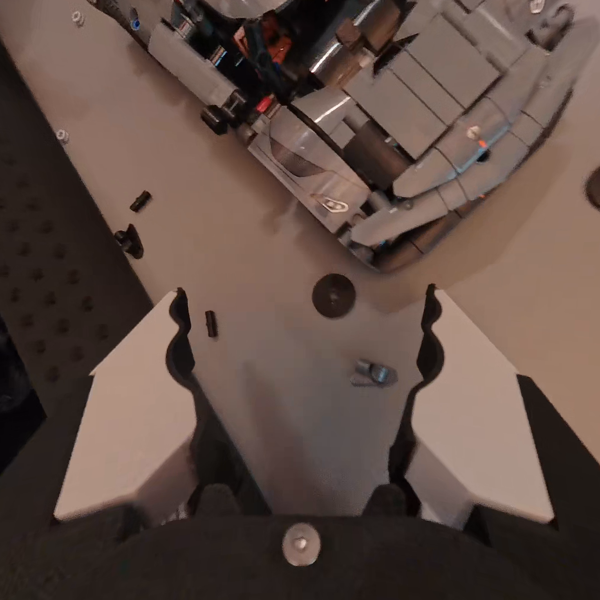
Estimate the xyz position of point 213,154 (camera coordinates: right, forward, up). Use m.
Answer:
(-0.054, 0.216, 0.092)

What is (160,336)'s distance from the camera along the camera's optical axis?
9.9 cm

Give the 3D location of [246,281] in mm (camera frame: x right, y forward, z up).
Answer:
(-32, 201, 10)

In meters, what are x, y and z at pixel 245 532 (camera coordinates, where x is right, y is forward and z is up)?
(-0.008, 0.049, -0.036)

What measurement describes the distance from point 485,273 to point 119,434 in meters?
0.16

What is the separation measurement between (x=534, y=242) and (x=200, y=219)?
0.19 meters

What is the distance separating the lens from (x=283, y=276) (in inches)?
7.62

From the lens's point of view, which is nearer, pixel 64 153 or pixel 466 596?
pixel 466 596

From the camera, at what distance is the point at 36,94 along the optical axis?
10.74 inches

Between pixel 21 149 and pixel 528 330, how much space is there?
1.111 feet

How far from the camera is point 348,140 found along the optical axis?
134 millimetres

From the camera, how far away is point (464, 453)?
6.5cm

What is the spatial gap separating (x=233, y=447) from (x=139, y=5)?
0.24 meters

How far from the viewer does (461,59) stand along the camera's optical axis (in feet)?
0.41

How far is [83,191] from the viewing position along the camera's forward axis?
0.24 m

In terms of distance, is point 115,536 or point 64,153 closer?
point 115,536

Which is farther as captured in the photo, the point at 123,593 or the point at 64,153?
the point at 64,153

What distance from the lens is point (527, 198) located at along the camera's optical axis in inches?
6.24

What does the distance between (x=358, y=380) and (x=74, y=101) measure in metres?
0.29

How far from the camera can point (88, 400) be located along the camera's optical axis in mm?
77
